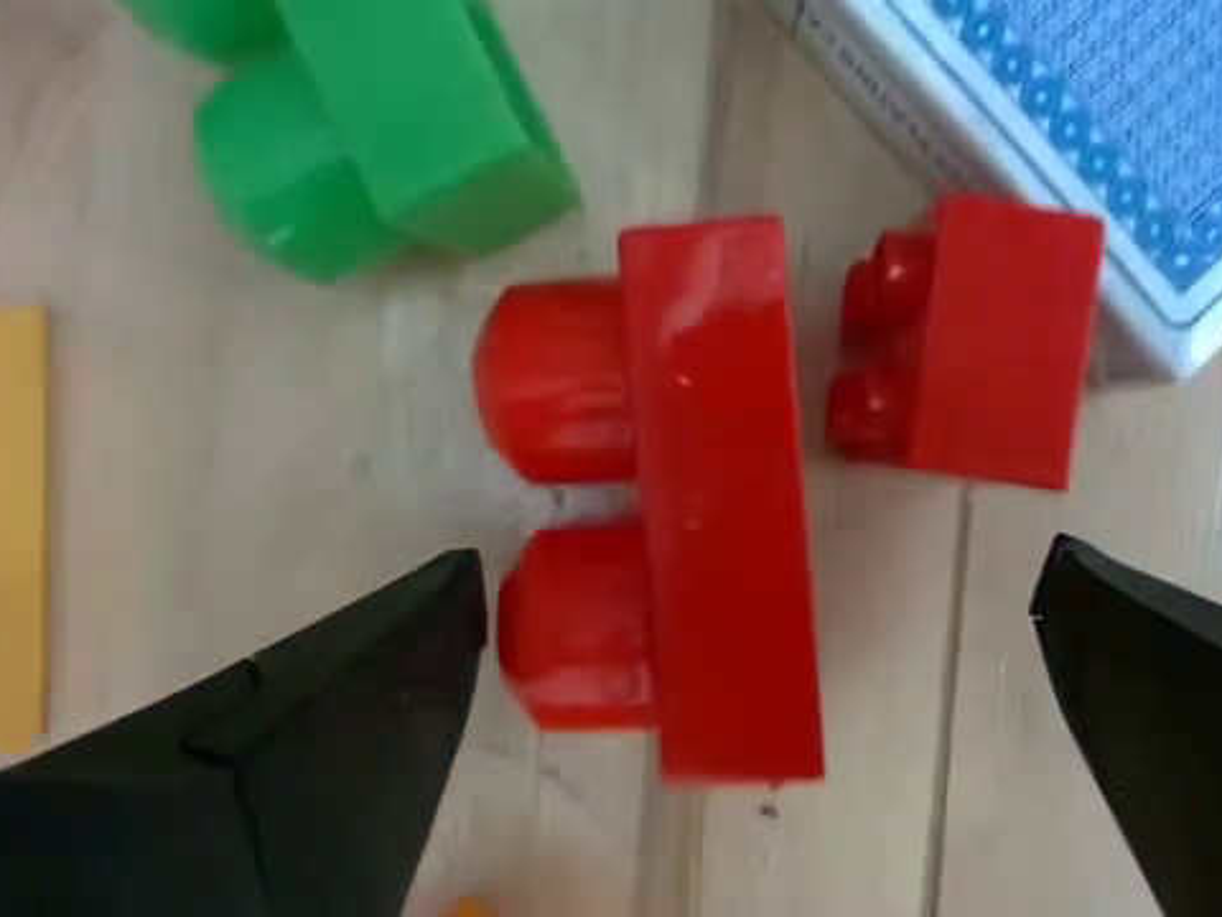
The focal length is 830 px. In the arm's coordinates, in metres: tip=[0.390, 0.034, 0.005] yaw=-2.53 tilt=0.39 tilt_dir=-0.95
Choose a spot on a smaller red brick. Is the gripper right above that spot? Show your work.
Smaller red brick: pixel (971, 342)
Going straight down, the gripper lands at: (777, 591)
Error right in the image ≈ 0.020 m
Error up in the image ≈ 0.030 m
Image right, in the arm's axes = (cos(yaw), sin(yaw)) = (cos(-2.53), sin(-2.53)) = (-0.819, -0.574)
Image up, in the arm's axes = (-sin(yaw), cos(yaw)) = (0.574, -0.819)
Move = error right × image right + error up × image up = 0.020 × (-0.819, -0.574) + 0.030 × (0.574, -0.819) = (0.001, -0.036) m
Goal = tip + move = (0.390, 0.034) + (0.001, -0.036) = (0.391, -0.002) m
Length of the move = √(0.001² + (-0.036)²) = 0.036 m
Lined up (within 0.02 m)? 0.036 ≥ 0.02, so no
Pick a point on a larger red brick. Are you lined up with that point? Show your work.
Larger red brick: pixel (663, 531)
Going straight down, the gripper lands at: (777, 591)
Error right in the image ≈ -0.014 m
Error up in the image ≈ 0.008 m
Image right, in the arm's axes = (cos(yaw), sin(yaw)) = (cos(-2.53), sin(-2.53)) = (-0.819, -0.574)
Image up, in the arm's axes = (-sin(yaw), cos(yaw)) = (0.574, -0.819)
Move = error right × image right + error up × image up = -0.014 × (-0.819, -0.574) + 0.008 × (0.574, -0.819) = (0.016, 0.001) m
Goal = tip + move = (0.390, 0.034) + (0.016, 0.001) = (0.406, 0.035) m
Length of the move = √(0.016² + 0.001²) = 0.016 m
Lined up (within 0.02 m)? 0.016 < 0.02, so yes
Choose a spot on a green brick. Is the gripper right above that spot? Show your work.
Green brick: pixel (372, 128)
Going straight down, the gripper lands at: (777, 591)
Error right in the image ≈ -0.046 m
Error up in the image ≈ 0.052 m
Image right, in the arm's axes = (cos(yaw), sin(yaw)) = (cos(-2.53), sin(-2.53)) = (-0.819, -0.574)
Image up, in the arm's axes = (-sin(yaw), cos(yaw)) = (0.574, -0.819)
Move = error right × image right + error up × image up = -0.046 × (-0.819, -0.574) + 0.052 × (0.574, -0.819) = (0.068, -0.016) m
Goal = tip + move = (0.390, 0.034) + (0.068, -0.016) = (0.458, 0.018) m
Length of the move = √(0.068² + (-0.016)²) = 0.070 m
Lined up (within 0.02 m)? 0.070 ≥ 0.02, so no
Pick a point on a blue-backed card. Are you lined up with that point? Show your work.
Blue-backed card: pixel (1187, 141)
Going straight down, the gripper lands at: (777, 591)
Error right in the image ≈ 0.053 m
Error up in the image ≈ 0.058 m
Image right, in the arm's axes = (cos(yaw), sin(yaw)) = (cos(-2.53), sin(-2.53)) = (-0.819, -0.574)
Image up, in the arm's axes = (-sin(yaw), cos(yaw)) = (0.574, -0.819)
Move = error right × image right + error up × image up = 0.053 × (-0.819, -0.574) + 0.058 × (0.574, -0.819) = (-0.010, -0.078) m
Goal = tip + move = (0.390, 0.034) + (-0.010, -0.078) = (0.380, -0.044) m
Length of the move = √((-0.010)² + (-0.078)²) = 0.079 m
Lined up (within 0.02 m)? 0.079 ≥ 0.02, so no
